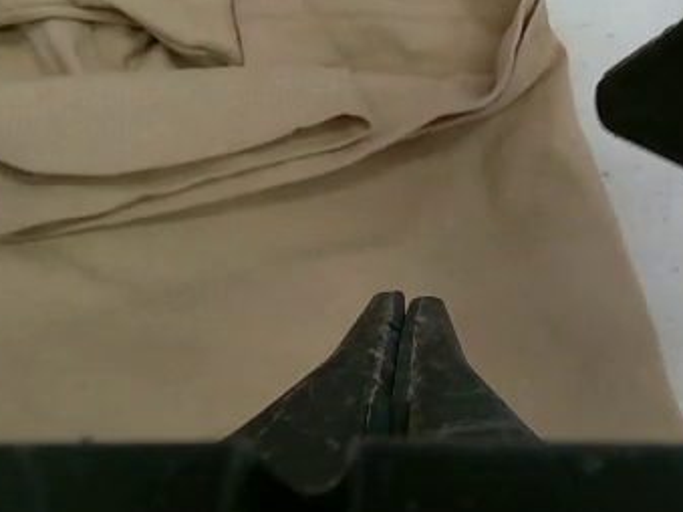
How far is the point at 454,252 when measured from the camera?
0.879 feet

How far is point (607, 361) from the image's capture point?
0.259m

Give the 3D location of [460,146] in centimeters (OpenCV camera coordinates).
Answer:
(4.2, -3.8, 27.2)

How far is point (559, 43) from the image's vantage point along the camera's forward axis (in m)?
0.288

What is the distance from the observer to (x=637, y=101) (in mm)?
167

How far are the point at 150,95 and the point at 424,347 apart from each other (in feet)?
0.487

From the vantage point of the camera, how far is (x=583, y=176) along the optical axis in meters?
0.279

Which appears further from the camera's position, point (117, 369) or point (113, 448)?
point (117, 369)

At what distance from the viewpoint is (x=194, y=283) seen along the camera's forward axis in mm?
244

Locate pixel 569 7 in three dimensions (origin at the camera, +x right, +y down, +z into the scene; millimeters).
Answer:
(94, -103, 315)

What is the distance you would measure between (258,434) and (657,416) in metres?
0.205

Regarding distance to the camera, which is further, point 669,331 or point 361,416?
point 669,331

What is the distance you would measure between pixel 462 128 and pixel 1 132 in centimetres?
14.1

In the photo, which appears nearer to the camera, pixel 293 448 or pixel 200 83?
pixel 293 448

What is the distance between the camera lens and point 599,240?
0.274 meters

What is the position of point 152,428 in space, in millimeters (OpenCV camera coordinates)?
(-51, 47, 226)

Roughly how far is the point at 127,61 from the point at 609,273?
17.5 centimetres

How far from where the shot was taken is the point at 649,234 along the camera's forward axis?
0.956 feet

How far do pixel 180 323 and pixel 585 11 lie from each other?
0.674ft

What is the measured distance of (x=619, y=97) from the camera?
0.558ft

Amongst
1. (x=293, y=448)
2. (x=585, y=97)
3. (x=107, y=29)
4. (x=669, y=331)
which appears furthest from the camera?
(x=585, y=97)

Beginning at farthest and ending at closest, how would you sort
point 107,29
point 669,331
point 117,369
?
point 669,331 → point 107,29 → point 117,369

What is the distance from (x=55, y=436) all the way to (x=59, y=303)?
3.8 centimetres
